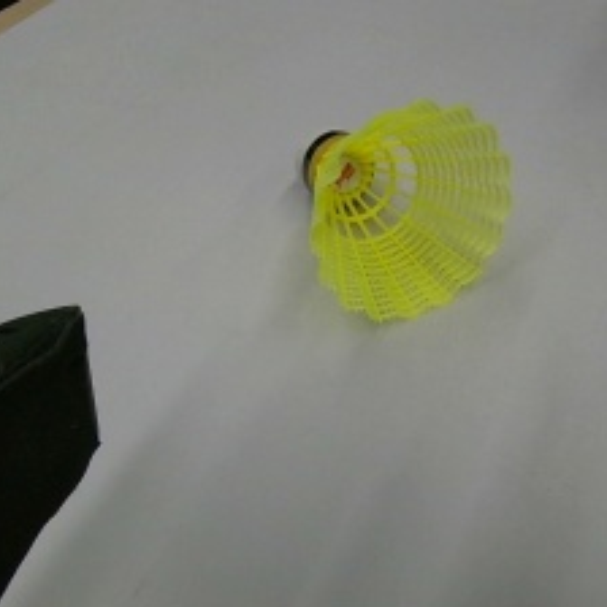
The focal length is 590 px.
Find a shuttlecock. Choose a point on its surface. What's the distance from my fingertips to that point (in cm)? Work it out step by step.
Where the fingertips would meet: at (395, 358), depth ≈ 11.2 cm
Shuttlecock: at (405, 204), depth ≈ 20.6 cm
Forward = object depth − fingertip depth = 20.6 − 11.2 = 9.4 cm
Right of the fingertips ≈ 1.3 cm
Down from the fingertips ≈ -4.8 cm
Straight-line distance = √(forward² + right² + down²) = √(9.4² + 1.3² + (-4.8)²) = 10.6 cm
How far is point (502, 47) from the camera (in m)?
0.294
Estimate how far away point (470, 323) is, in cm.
17.9
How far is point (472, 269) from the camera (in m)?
0.189
